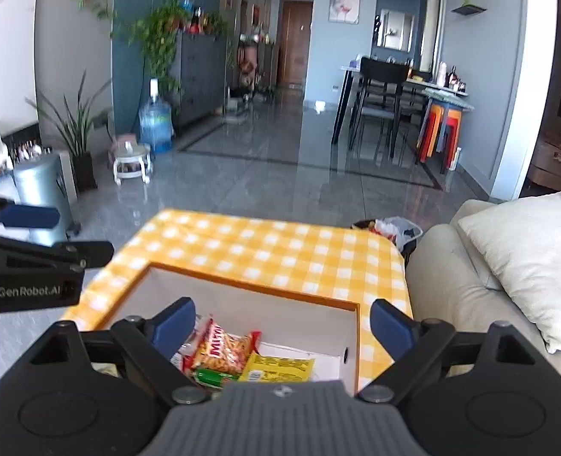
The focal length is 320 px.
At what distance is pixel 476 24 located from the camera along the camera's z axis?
2.100 meters

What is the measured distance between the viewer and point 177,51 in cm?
232.8

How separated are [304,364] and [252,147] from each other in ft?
8.034

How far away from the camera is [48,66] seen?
4.474ft

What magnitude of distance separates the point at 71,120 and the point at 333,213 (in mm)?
1741

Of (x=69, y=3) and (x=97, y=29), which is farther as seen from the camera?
(x=97, y=29)

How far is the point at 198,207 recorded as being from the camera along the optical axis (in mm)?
1673

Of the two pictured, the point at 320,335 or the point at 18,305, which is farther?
the point at 320,335

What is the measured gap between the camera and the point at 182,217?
75.6cm

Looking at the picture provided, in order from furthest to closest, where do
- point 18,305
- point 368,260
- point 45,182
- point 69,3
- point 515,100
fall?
1. point 515,100
2. point 69,3
3. point 45,182
4. point 368,260
5. point 18,305

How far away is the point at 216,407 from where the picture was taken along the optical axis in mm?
52

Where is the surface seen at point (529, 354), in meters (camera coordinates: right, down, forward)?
(0.068, 0.035, 0.062)

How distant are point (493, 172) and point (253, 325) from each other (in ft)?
7.427

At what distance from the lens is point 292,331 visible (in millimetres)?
429

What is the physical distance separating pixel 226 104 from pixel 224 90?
216 mm

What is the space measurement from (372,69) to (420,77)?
32.67 inches

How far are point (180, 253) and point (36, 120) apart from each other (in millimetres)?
1581

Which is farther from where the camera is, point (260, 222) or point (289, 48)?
point (289, 48)

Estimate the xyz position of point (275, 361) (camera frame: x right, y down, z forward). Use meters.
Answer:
(-0.006, 0.168, 0.378)

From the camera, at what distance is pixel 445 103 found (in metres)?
2.242

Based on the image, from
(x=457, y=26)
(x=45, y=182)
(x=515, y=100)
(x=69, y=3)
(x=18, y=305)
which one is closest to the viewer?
(x=18, y=305)

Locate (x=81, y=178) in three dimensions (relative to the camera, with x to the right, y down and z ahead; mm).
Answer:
(-1212, -301, 1668)

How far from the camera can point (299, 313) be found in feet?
1.351
